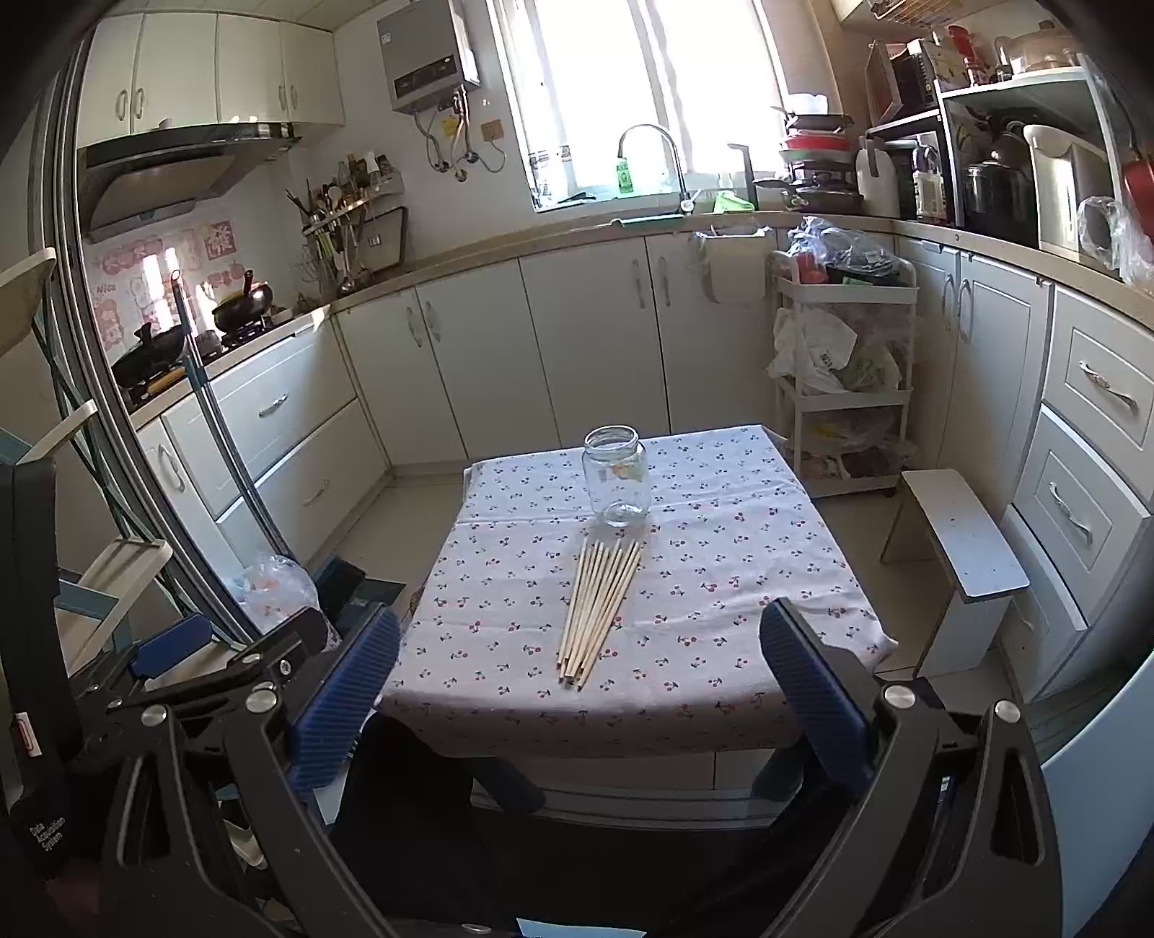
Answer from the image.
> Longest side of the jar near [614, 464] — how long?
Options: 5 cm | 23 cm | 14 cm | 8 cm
14 cm
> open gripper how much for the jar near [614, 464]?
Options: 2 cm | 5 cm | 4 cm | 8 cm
8 cm
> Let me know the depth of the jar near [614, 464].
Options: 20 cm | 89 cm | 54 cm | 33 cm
54 cm
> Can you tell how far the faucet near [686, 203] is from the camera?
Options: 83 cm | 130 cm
130 cm
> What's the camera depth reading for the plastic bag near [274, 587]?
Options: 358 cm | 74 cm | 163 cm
74 cm
